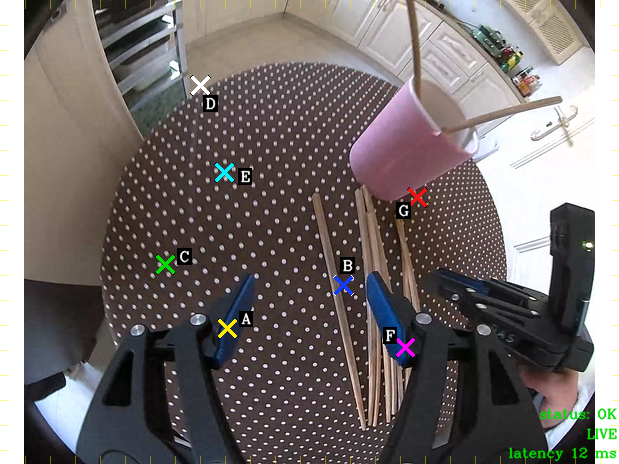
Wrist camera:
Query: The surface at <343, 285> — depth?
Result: 18.8cm
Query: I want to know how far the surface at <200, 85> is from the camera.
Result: 95.9cm
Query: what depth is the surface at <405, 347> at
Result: 6.1cm
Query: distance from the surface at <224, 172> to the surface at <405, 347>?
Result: 18.7cm
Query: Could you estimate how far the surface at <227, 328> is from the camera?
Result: 7.3cm
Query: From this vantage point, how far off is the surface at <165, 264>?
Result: 15.0cm
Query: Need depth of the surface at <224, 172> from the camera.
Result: 18.4cm
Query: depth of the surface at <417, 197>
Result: 24.1cm
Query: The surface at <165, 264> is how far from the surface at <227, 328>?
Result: 11.6cm
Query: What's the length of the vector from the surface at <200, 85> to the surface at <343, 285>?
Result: 129.6cm
